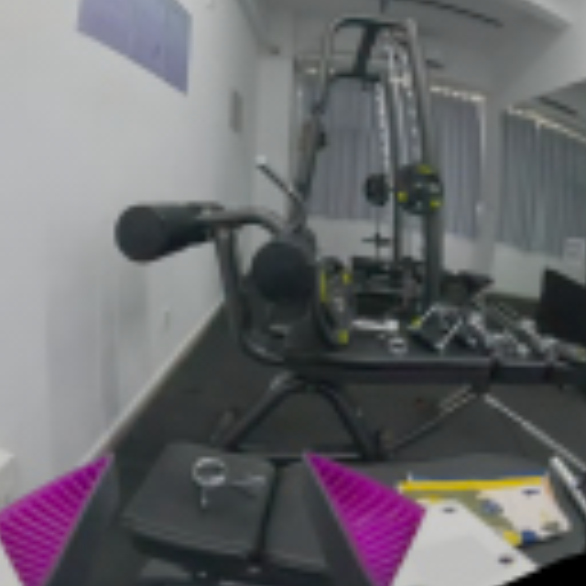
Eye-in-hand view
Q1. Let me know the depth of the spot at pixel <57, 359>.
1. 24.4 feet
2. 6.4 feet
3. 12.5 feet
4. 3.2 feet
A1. 4

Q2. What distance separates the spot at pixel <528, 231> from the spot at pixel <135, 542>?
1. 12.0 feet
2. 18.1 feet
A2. 2

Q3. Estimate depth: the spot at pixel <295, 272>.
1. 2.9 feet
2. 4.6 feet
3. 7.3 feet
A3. 1

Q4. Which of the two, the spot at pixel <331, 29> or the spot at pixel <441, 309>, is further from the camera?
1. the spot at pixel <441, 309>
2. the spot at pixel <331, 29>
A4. 2

